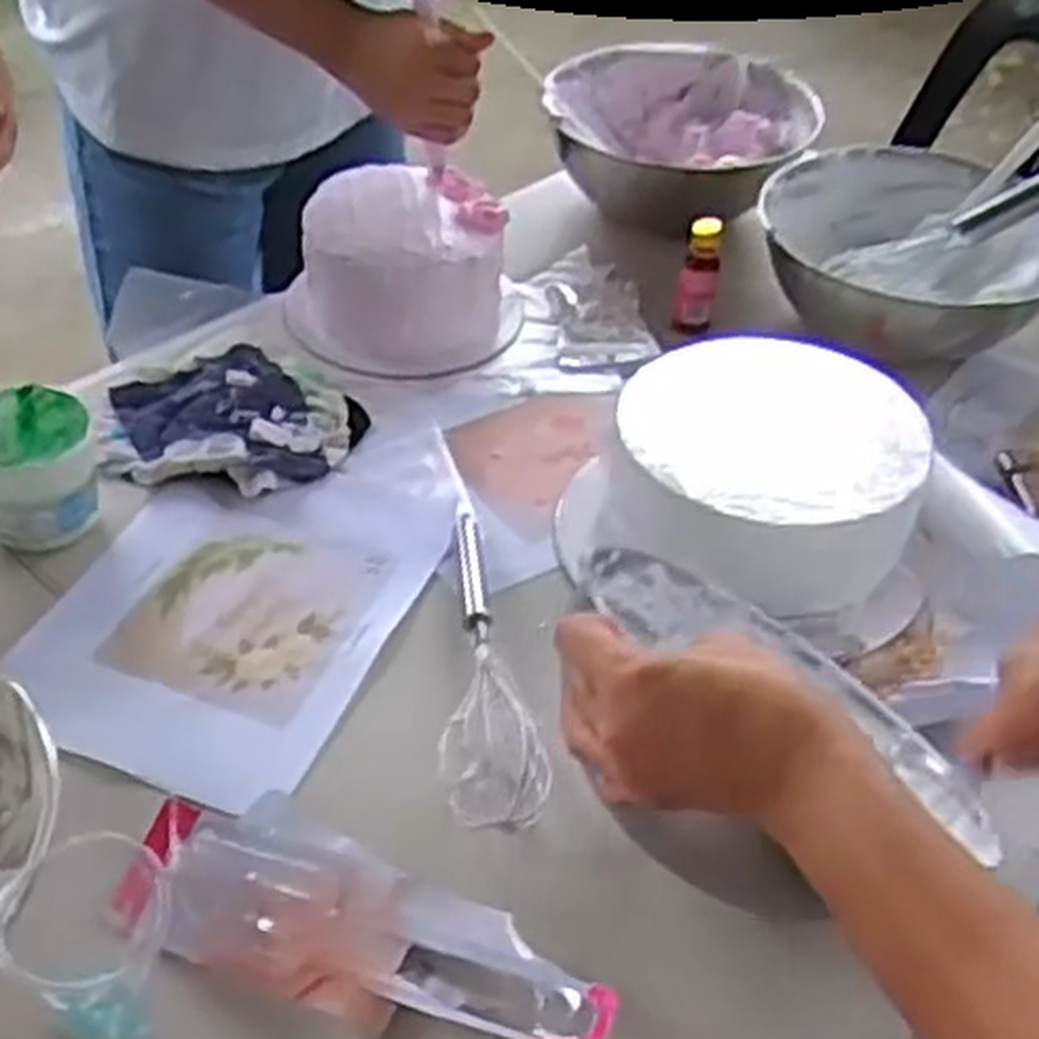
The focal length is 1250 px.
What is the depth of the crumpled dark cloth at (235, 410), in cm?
94.7
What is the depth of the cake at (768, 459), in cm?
85.7
